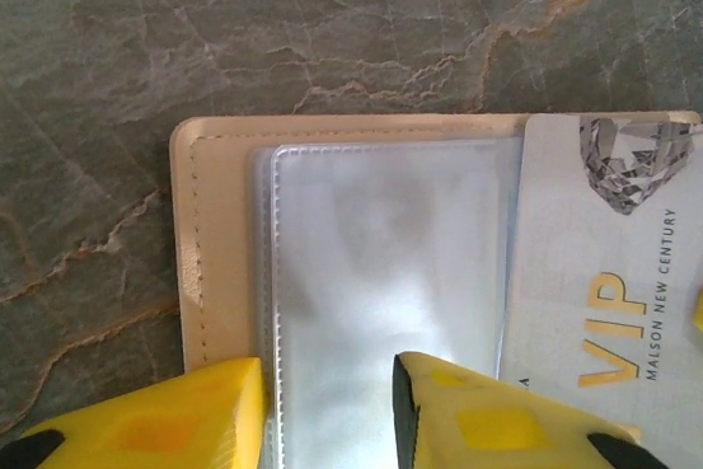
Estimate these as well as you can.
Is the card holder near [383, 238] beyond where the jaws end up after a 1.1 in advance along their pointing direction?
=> no
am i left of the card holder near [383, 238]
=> yes
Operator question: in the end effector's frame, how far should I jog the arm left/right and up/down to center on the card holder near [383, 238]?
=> right 0.4 in; up 0.8 in
